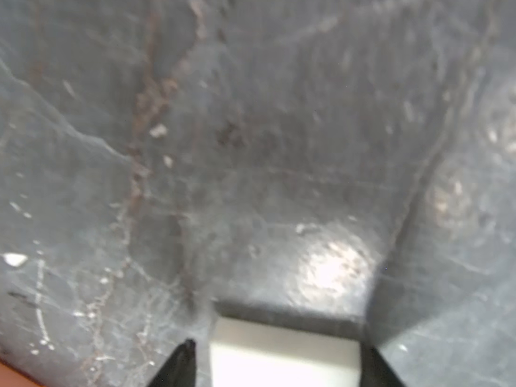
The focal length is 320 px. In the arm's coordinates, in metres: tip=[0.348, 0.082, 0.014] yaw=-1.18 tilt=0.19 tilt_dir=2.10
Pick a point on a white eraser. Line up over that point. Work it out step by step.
White eraser: pixel (295, 370)
Spot straight below the gripper: (283, 360)
Offset right in the image: about 0.003 m
Offset up in the image: about -0.002 m
Image right, in the arm's axes = (cos(yaw), sin(yaw)) = (cos(-1.18), sin(-1.18)) = (0.381, -0.925)
Image up, in the arm's axes = (-sin(yaw), cos(yaw)) = (0.925, 0.381)
Move = offset right * image right + offset up * image up = 0.003 * (0.381, -0.925) + (-0.002) * (0.925, 0.381) = (-0.001, -0.004) m
Target = tip + move = (0.348, 0.082) + (-0.001, -0.004) = (0.347, 0.078) m
Distance to move = sqrt((-0.001)^2 + (-0.004)^2) = 0.004 m
Lined up already (within 0.02 m)? 0.004 < 0.02, so yes
